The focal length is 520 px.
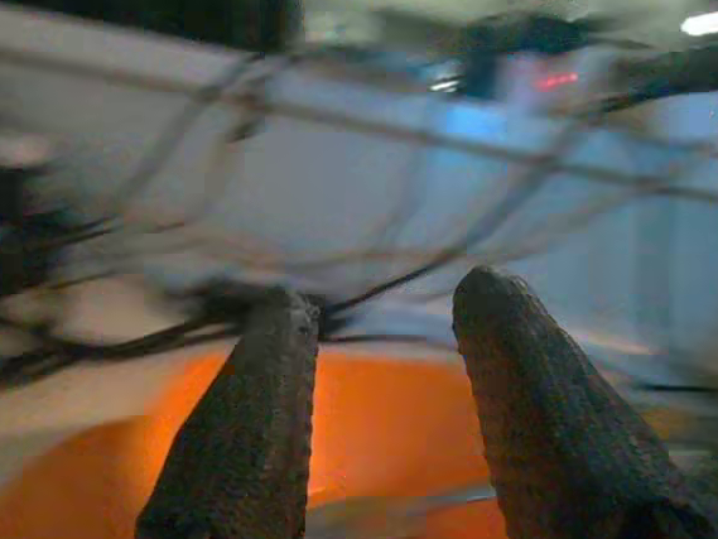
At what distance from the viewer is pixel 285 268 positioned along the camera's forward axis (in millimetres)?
502

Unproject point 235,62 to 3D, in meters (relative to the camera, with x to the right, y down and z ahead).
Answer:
(-0.107, -0.179, 0.443)

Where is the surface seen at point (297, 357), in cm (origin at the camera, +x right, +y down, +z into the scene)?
(-1.0, 1.4, 7.9)

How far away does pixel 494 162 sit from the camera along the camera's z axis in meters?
0.474

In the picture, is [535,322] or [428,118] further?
[428,118]

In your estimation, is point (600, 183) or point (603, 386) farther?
point (600, 183)

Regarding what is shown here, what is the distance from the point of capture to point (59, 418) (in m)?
0.284

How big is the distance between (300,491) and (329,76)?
0.427 meters

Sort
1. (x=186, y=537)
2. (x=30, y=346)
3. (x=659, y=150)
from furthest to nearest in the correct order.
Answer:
(x=659, y=150) > (x=30, y=346) > (x=186, y=537)

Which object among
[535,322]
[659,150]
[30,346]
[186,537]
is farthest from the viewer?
[659,150]

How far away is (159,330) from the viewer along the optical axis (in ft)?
1.333

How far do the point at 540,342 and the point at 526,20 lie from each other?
526 mm

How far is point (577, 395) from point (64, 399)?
31.9cm

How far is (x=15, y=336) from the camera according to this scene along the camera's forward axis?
347mm

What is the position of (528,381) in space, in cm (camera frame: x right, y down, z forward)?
(2.3, 1.5, 6.9)

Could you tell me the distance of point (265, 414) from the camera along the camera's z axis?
0.065 metres

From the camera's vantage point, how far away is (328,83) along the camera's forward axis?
1.481 ft

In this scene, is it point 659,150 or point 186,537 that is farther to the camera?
point 659,150

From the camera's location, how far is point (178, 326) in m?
0.420

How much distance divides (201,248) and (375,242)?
171 millimetres

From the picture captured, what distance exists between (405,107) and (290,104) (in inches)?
4.05

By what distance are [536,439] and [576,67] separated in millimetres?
511

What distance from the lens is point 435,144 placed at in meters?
0.470
